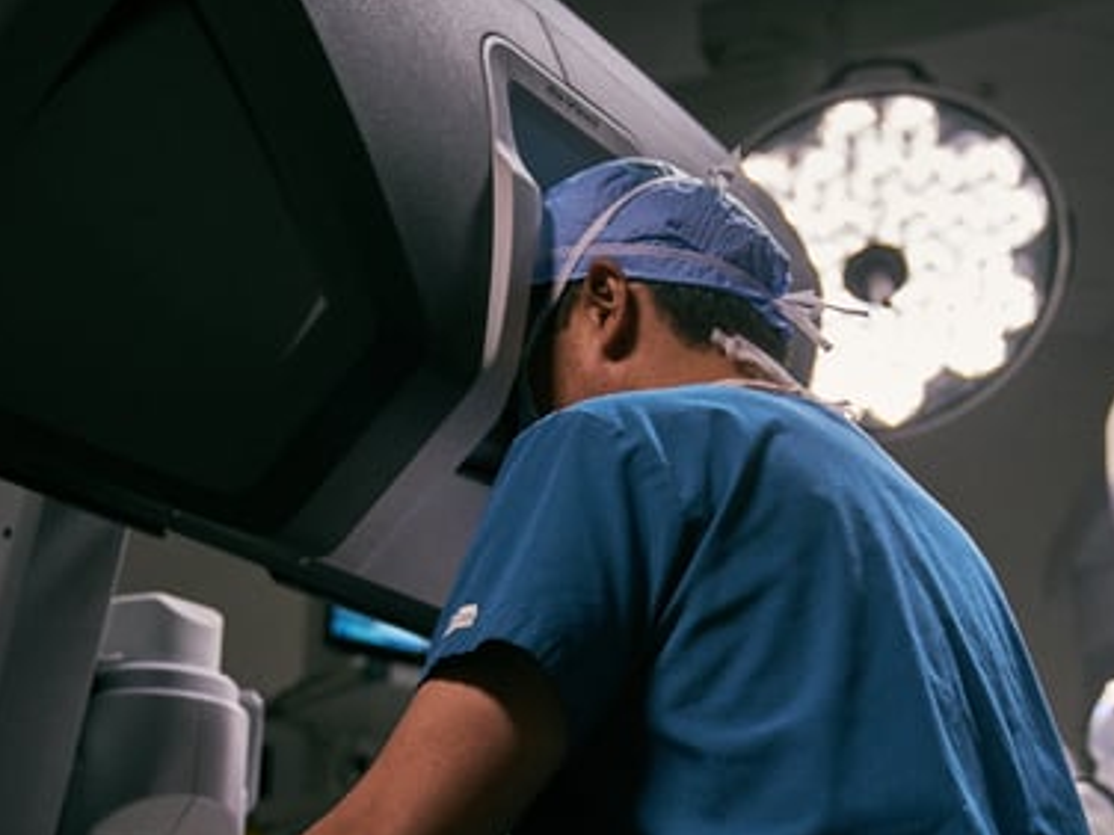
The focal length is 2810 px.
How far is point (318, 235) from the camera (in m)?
2.843
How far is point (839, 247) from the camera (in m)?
4.877
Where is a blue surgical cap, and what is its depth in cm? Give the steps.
Location: (662, 232)
Edge pixels: (543, 205), (789, 265)
Apparent span = sqrt((789 - 543)^2 + (265 - 205)^2) = 253 px
True span: about 25.5 cm
Depth = focal length * true span / apparent span = 2810 * 25.5 / 253 = 283.2 cm
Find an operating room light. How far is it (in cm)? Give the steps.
Location: (916, 247)
Edge pixels: (860, 90), (973, 401)
Apparent span = sqrt((973 - 860)^2 + (401 - 90)^2) = 331 px
True span: about 56.6 cm
Depth = focal length * true span / apparent span = 2810 * 56.6 / 331 = 480.5 cm
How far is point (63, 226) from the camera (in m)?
2.724
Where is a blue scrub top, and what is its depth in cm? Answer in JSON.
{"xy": [765, 753], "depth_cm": 233.3}
